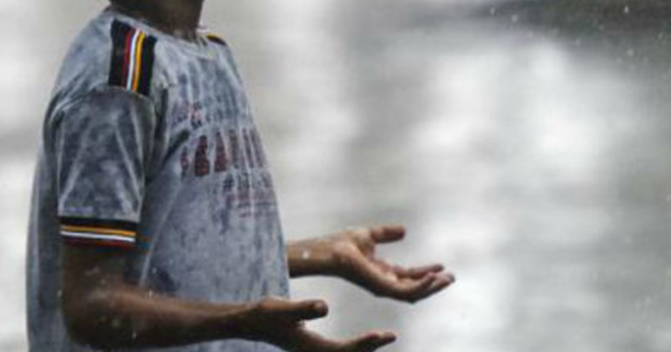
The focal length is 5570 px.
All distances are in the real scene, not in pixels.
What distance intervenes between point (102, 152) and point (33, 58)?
80.6 feet

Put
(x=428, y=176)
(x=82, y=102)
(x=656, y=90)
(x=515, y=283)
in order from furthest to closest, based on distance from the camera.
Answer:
(x=656, y=90) > (x=428, y=176) > (x=515, y=283) > (x=82, y=102)

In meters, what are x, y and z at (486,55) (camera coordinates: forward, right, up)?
(30.19, 0.82, 0.65)

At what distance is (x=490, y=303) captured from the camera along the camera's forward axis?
54.9 feet

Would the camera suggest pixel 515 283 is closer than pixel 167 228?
No

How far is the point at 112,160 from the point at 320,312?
368 millimetres

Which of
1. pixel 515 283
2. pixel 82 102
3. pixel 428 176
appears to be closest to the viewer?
pixel 82 102

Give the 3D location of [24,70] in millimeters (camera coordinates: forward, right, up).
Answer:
(29696, -1654, 561)

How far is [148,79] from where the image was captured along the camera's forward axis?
248 inches

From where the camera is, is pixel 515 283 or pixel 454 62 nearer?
pixel 515 283

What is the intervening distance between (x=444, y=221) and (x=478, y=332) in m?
3.75

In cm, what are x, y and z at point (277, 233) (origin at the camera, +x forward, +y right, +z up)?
(656, -7, -7)

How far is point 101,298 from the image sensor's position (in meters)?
6.22

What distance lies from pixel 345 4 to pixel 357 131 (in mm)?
11675

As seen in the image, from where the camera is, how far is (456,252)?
60.8 ft

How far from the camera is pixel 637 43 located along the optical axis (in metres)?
30.6

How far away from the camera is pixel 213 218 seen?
6407 millimetres

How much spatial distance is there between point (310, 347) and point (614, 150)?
55.9 feet

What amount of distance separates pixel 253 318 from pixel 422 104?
2023 cm

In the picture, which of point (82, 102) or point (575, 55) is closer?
point (82, 102)

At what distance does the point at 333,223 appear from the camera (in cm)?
1971

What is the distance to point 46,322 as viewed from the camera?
647 cm

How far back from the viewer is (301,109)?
25.9 m
